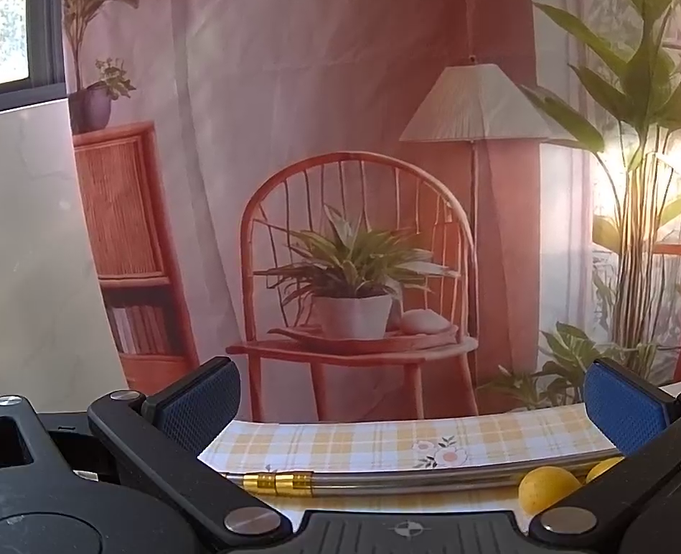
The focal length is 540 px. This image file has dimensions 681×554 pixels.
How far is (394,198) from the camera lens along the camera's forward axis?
0.864m

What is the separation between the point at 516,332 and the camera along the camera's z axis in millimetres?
918

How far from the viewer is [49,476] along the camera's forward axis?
0.226ft

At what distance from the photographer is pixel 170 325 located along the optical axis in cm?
102.4

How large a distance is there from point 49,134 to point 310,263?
722mm

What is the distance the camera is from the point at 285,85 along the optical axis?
83.0cm

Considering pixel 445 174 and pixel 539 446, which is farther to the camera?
pixel 445 174

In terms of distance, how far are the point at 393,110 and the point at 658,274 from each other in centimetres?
53.8

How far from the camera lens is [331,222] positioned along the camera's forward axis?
89.8cm

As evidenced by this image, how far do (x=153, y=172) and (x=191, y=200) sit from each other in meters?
0.091

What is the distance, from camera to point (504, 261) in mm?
873

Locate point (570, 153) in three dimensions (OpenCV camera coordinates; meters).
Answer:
(0.365, -0.195, 0.784)

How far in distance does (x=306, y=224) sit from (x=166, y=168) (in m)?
0.277

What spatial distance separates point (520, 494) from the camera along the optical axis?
46.8 cm

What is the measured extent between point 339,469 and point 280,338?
1.392ft

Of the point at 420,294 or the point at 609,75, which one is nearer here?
the point at 609,75

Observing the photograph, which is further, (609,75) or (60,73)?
(60,73)

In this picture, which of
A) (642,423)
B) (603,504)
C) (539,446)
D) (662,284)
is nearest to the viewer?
(603,504)

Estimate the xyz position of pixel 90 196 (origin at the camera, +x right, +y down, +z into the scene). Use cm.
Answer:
(-49.6, -14.7, 96.8)

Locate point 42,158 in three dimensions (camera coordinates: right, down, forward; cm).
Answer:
(-70.8, -25.8, 110.2)

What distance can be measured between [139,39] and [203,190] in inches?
11.86

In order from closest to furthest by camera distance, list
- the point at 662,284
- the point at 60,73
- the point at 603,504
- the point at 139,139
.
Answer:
1. the point at 603,504
2. the point at 662,284
3. the point at 139,139
4. the point at 60,73

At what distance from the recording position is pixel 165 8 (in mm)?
822
